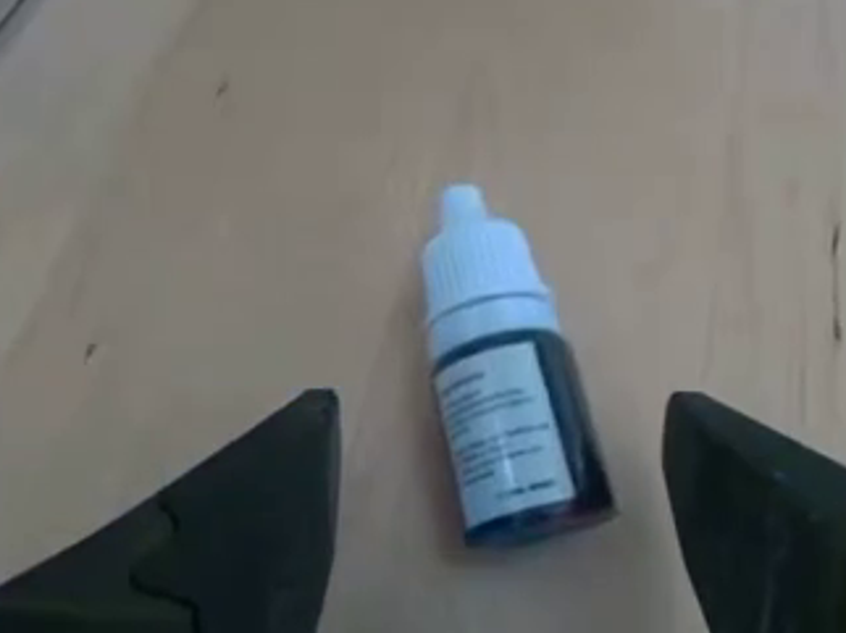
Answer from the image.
### The distance from the gripper fingertips to the small dark bottle at (511, 411) is what (cm)? Number only.
1.2

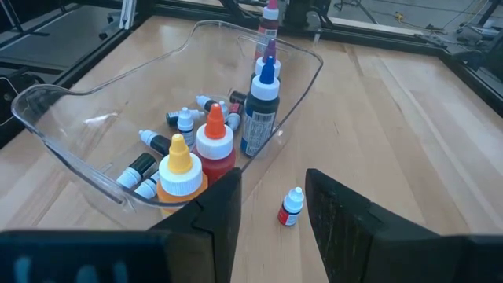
### The distance from the gripper fingertips to the white cap at (291, 208) is what (cm)? Number only.
12.9

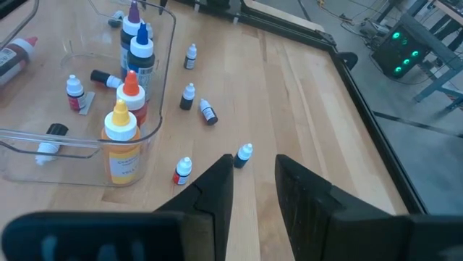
### The distance from the gripper fingertips to the blue-black bottle at (243, 154) is what (cm)? Number only.
21.1

